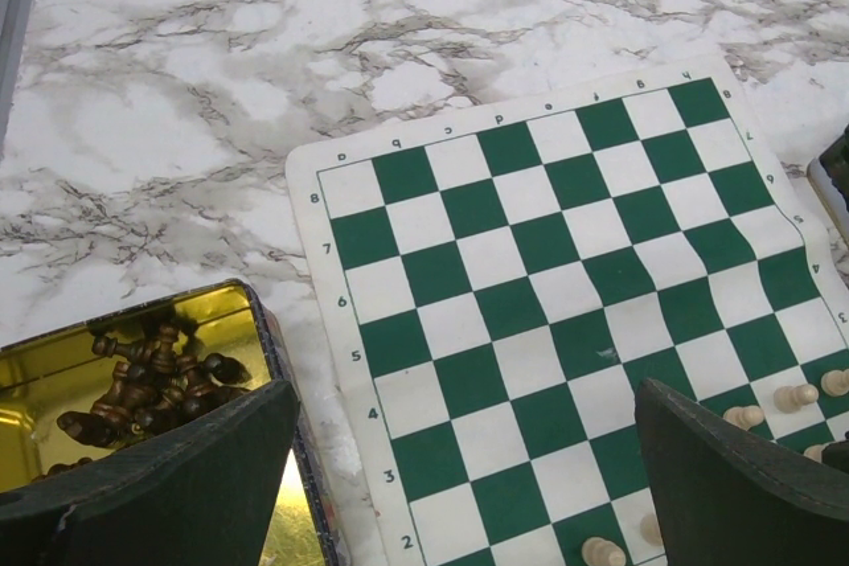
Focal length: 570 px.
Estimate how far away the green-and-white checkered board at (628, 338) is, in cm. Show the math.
Physical size ≈ 33.3 cm
Endpoints: (347, 412), (841, 283)
Apparent size = √((841 - 347)² + (412 - 283)²) = 511 px
Depth = focal length × physical size / apparent size = 570 × 33.3 / 511 = 37.1 cm
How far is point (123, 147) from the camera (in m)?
0.376
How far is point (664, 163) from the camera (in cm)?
40.1
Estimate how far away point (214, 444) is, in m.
0.105
